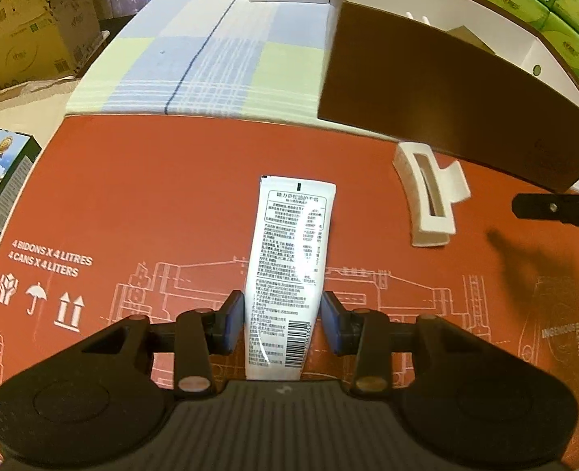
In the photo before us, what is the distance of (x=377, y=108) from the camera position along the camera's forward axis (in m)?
0.239

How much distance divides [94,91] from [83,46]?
2.783 ft

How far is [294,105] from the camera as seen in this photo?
26.9 cm

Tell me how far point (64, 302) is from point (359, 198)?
238 millimetres

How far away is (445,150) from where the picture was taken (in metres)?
0.267

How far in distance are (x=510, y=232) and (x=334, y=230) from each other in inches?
7.32

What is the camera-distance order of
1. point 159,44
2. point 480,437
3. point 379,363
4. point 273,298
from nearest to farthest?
point 480,437 → point 379,363 → point 273,298 → point 159,44

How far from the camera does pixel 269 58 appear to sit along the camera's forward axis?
0.300 metres

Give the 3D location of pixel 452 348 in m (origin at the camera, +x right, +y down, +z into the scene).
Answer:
(0.049, 0.035, 0.078)

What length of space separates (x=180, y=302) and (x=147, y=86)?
228mm

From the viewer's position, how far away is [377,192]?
0.784ft

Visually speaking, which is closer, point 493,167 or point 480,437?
point 480,437

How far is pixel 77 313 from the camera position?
0.168 meters

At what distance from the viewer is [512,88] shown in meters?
0.178

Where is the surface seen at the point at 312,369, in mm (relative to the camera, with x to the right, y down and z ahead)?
(14, 83, 174)

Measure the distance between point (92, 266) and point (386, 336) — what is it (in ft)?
0.650

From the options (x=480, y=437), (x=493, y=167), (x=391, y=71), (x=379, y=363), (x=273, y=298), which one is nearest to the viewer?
(x=480, y=437)

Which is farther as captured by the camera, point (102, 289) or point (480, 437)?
point (102, 289)

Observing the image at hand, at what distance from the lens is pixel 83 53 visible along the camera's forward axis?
0.735 m

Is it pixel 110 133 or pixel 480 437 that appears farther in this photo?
pixel 110 133

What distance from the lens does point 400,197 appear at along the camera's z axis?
23.9 cm

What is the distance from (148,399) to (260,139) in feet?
0.752

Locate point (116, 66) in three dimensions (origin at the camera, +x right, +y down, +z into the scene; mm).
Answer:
(-206, -200, 276)
